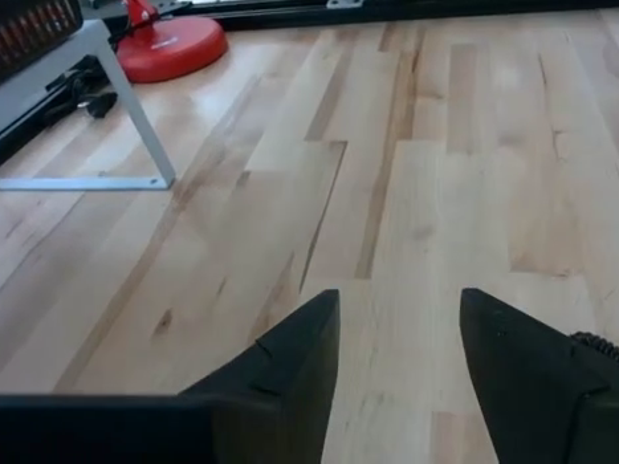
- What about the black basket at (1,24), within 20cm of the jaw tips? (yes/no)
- no
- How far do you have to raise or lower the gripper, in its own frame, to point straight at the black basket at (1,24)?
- up by 8.0cm
